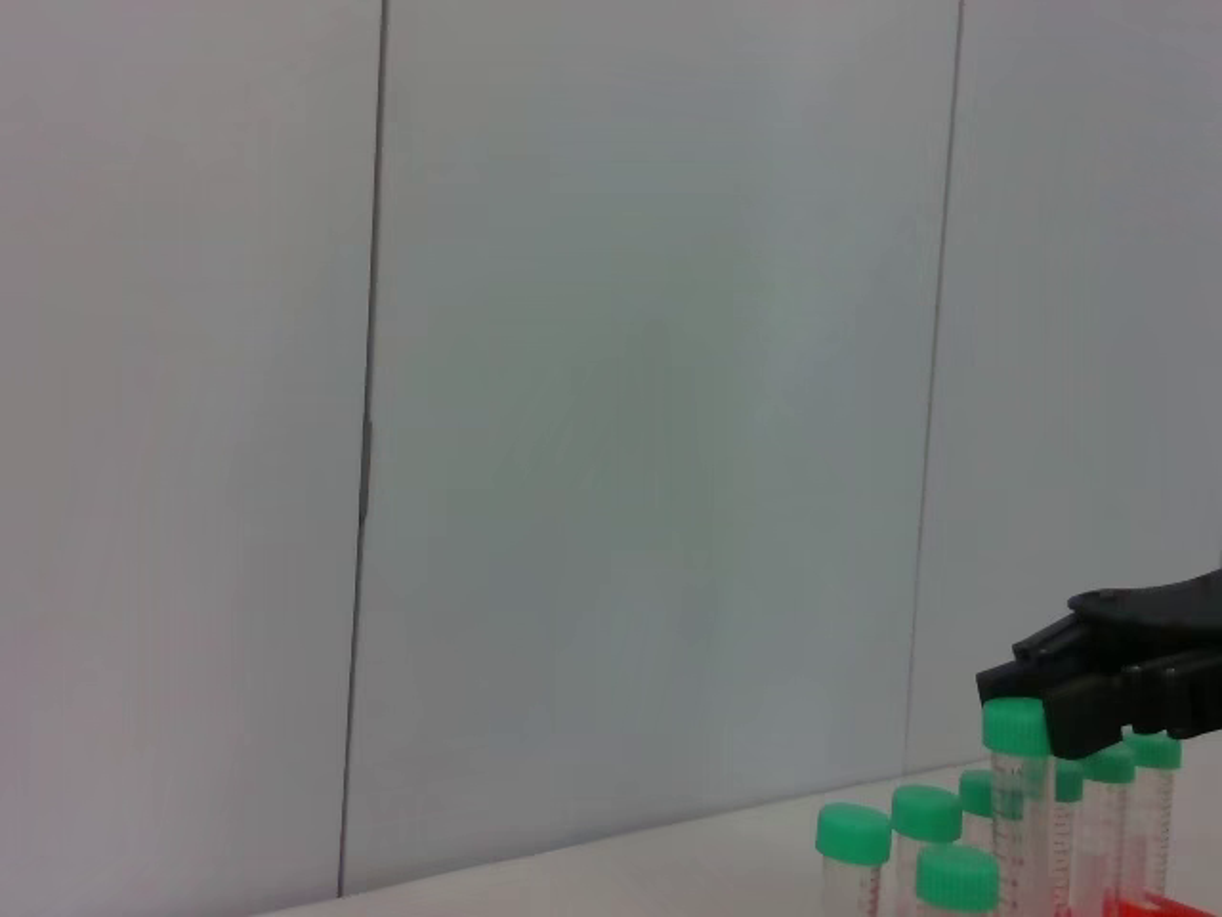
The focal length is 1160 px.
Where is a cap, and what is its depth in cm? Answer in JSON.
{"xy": [854, 831], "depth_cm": 33.4}
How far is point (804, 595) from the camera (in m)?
0.684
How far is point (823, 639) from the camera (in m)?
0.698
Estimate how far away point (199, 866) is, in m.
0.498
